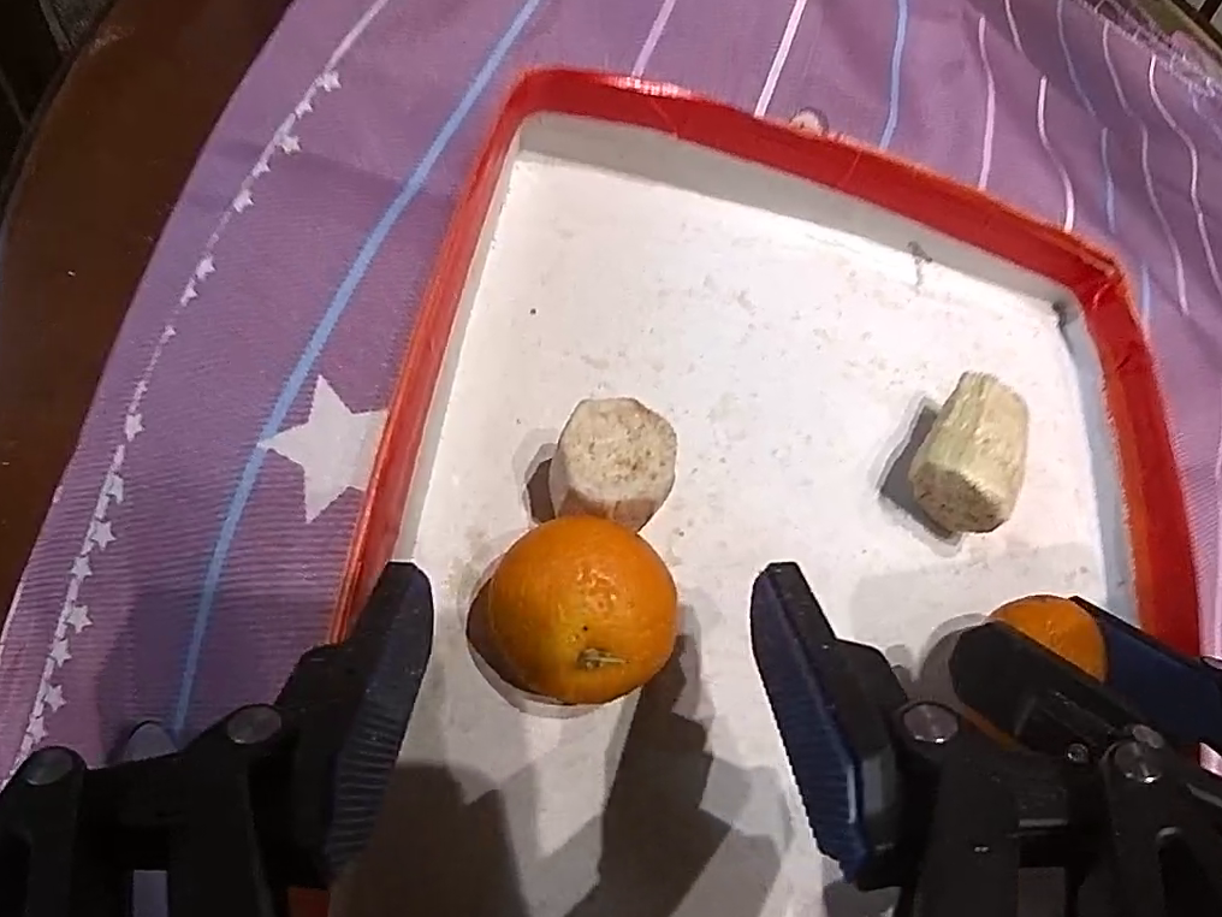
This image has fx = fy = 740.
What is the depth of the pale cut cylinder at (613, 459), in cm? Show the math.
True span ≈ 2.3 cm
Edges: (553, 449), (675, 471)
Apparent span = sqrt((675 - 553)^2 + (471 - 449)^2) = 124 px
Distance from the camera = focal length * true span / apparent span = 740 * 2.3 / 124 = 13.7 cm
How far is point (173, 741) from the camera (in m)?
0.130
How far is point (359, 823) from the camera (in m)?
0.073
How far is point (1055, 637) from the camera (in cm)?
13.0
